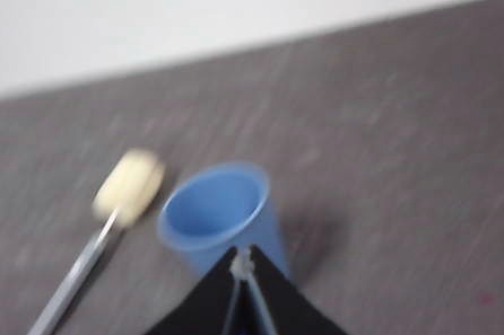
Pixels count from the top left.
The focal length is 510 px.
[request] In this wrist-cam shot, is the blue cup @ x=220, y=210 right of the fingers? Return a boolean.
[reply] False
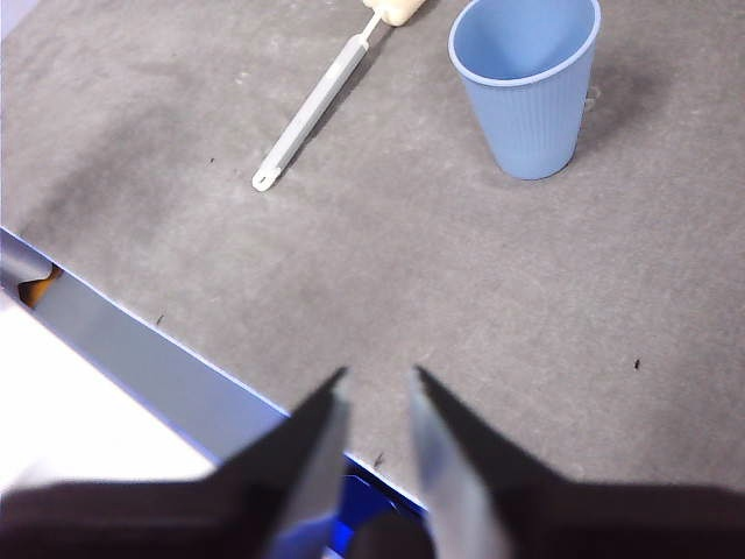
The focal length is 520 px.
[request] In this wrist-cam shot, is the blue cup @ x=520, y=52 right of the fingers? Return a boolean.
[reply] True
